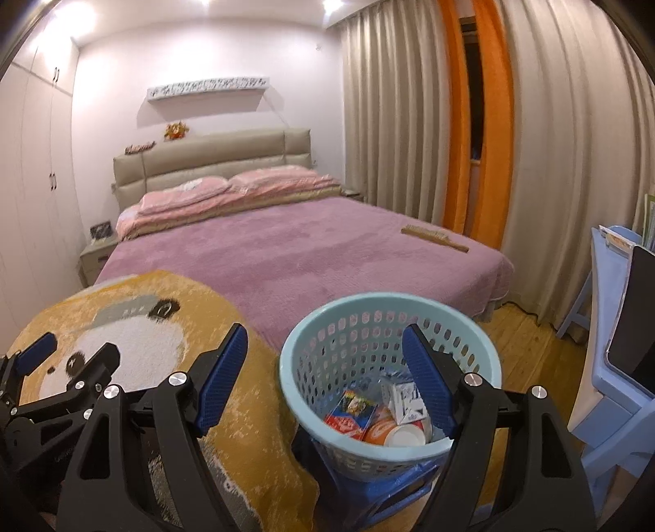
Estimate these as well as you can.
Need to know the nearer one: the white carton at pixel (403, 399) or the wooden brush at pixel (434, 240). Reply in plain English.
Depth-wise, of the white carton at pixel (403, 399) and the wooden brush at pixel (434, 240), the nearer is the white carton.
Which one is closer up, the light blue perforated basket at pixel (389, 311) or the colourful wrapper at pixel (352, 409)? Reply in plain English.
When the light blue perforated basket at pixel (389, 311) and the colourful wrapper at pixel (352, 409) are compared by distance to the camera, the closer is the colourful wrapper.
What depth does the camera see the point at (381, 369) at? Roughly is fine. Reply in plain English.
In this image, the depth of the point at (381, 369) is roughly 43 centimetres.
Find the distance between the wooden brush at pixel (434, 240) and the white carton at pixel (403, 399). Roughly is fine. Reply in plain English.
Measured point to point, the wooden brush at pixel (434, 240) and the white carton at pixel (403, 399) are 95 centimetres apart.
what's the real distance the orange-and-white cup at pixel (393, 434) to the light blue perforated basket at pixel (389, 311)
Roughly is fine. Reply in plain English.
The direct distance between the orange-and-white cup at pixel (393, 434) and the light blue perforated basket at pixel (389, 311) works out to 20 centimetres.
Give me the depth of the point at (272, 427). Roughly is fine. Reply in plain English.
The point at (272, 427) appears at a camera distance of 19 centimetres.
